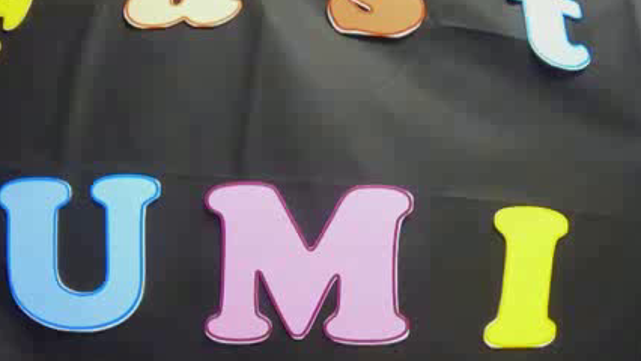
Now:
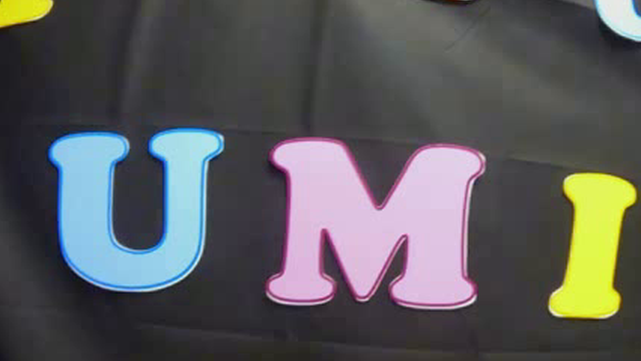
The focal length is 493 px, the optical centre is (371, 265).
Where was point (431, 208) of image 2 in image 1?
[361, 247]
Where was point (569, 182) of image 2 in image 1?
[500, 217]
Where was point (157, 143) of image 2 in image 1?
[98, 188]
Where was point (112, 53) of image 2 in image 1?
[56, 97]
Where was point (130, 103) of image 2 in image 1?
[72, 148]
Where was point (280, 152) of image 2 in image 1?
[215, 197]
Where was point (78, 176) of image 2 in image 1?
[25, 220]
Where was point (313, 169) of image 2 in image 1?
[246, 213]
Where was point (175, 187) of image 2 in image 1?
[115, 231]
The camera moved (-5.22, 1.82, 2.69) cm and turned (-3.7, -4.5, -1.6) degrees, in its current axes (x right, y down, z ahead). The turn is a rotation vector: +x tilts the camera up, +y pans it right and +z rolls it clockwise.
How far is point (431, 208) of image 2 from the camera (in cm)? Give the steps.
In image 1: (361, 247)
Lens distortion: too large to triangulate
Depth by eye ≈ 85.3 cm
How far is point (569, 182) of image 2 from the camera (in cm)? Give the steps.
In image 1: (500, 217)
Lens distortion: too large to triangulate
Depth by eye ≈ 87.3 cm
